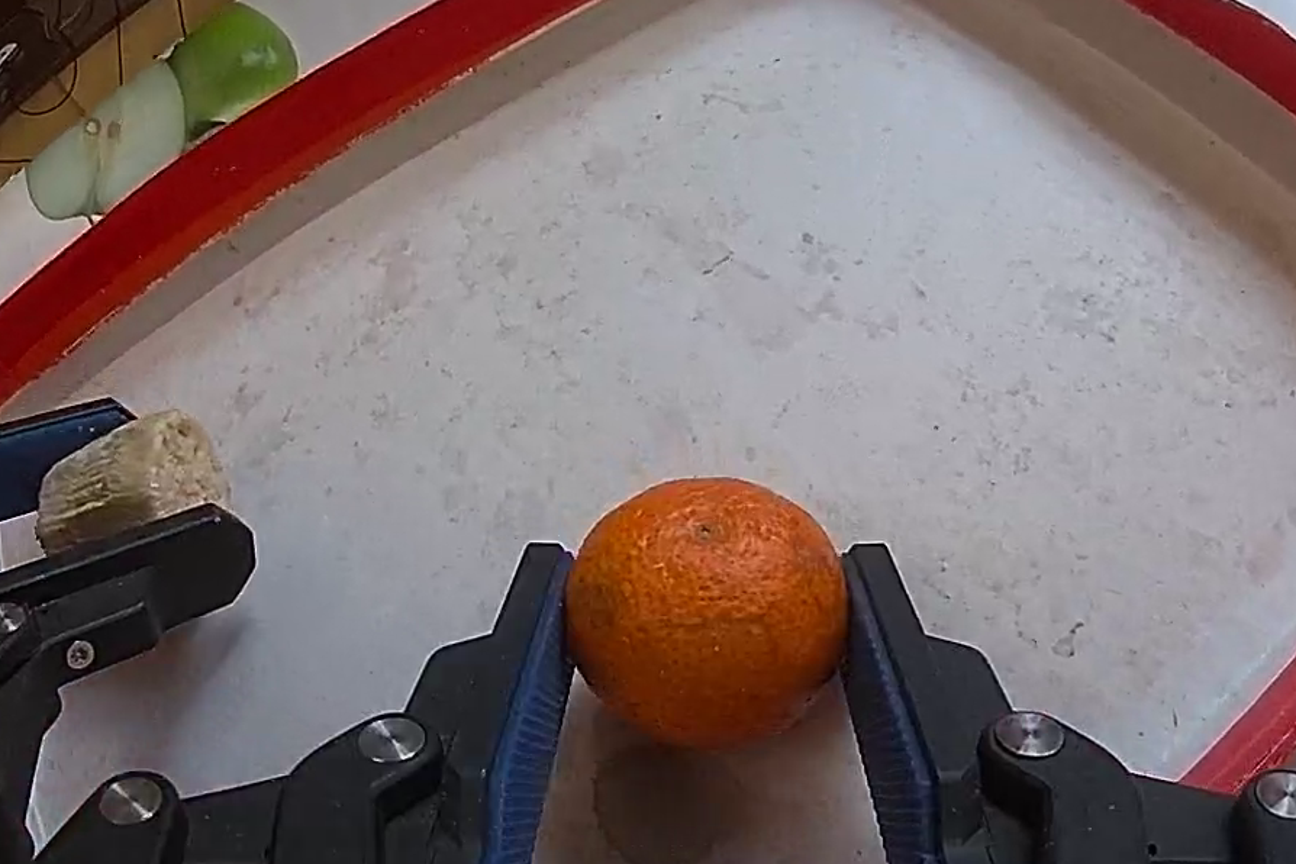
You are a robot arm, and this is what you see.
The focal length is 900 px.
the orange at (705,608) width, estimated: 3.5 cm.
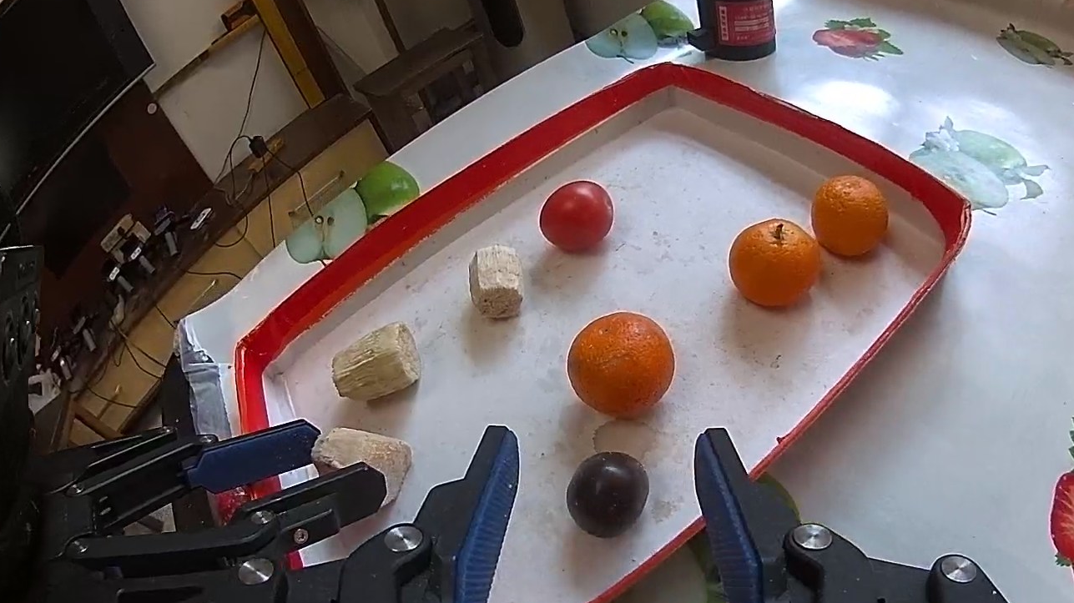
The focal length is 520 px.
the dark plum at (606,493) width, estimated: 2.4 cm.
